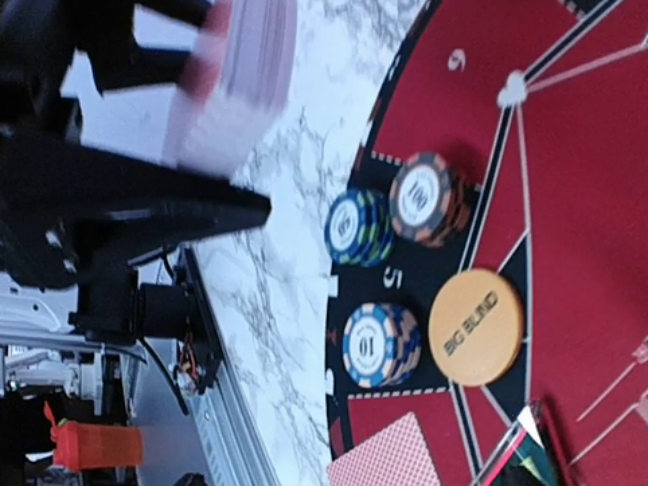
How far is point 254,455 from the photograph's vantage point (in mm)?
347

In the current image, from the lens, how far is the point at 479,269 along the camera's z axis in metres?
0.188

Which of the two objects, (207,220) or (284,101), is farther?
(207,220)

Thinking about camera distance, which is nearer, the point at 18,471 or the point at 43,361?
the point at 43,361

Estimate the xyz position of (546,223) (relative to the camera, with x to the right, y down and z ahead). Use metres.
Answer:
(0.084, -0.008, 0.162)

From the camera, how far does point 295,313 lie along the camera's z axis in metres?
0.320

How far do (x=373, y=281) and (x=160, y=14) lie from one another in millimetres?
168

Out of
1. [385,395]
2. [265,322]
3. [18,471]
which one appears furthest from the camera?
[18,471]

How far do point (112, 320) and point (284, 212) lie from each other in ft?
0.731

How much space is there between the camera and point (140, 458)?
2.452 ft

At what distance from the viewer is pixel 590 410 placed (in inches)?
5.26

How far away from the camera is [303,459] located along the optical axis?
0.286 metres

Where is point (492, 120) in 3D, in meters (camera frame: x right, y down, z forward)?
(0.074, -0.055, 0.192)

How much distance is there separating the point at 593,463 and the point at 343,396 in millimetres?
151

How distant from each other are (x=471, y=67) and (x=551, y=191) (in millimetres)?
80

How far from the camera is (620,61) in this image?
139mm

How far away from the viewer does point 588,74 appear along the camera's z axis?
152mm

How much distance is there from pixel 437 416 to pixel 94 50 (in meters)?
0.210

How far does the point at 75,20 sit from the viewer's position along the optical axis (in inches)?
5.40

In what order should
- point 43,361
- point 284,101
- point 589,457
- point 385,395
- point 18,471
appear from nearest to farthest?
point 284,101, point 589,457, point 385,395, point 43,361, point 18,471

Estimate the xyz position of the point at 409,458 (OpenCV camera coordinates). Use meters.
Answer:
(0.040, 0.103, 0.203)

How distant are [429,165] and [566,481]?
0.462 ft
